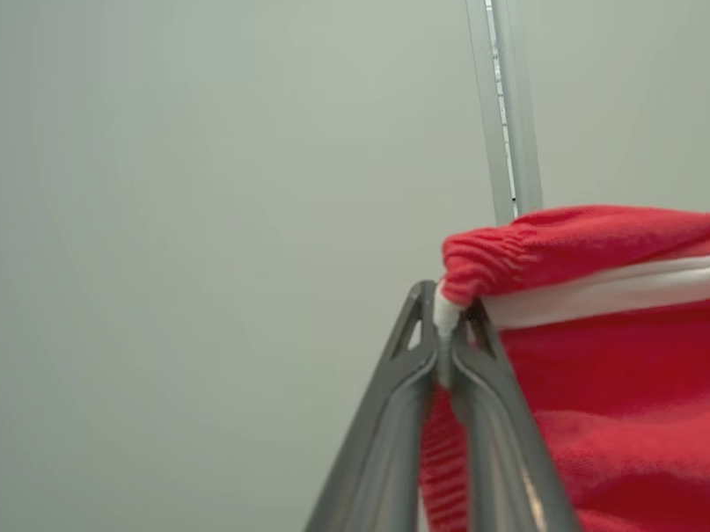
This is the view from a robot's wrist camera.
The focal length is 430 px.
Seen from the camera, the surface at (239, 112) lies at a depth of 21.3 inches.
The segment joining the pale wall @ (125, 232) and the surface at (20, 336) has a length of 7.0 inches.
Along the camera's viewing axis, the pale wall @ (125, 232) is 21.8 inches out.
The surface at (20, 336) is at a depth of 22.2 inches.
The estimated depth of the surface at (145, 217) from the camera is 21.7 inches.
